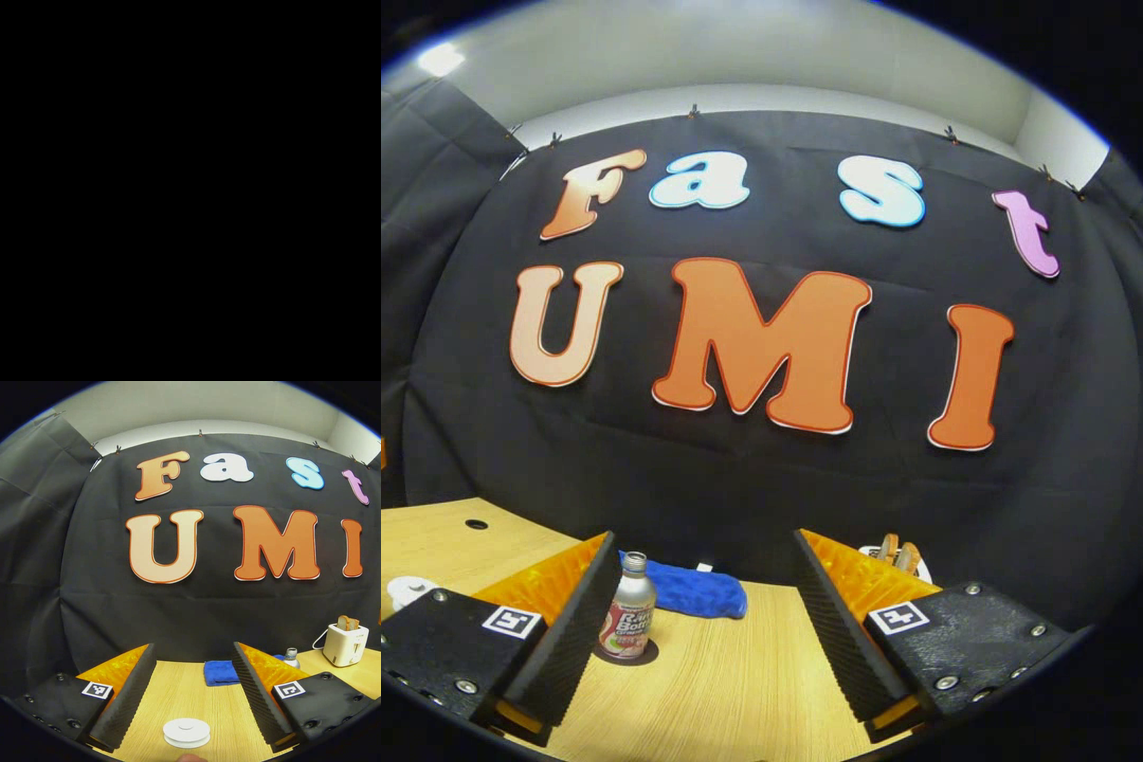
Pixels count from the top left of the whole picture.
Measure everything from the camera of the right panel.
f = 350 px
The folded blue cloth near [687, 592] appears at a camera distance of 18 in.
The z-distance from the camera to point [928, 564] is 20 in.
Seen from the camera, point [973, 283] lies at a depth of 22 in.
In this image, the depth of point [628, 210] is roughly 26 in.
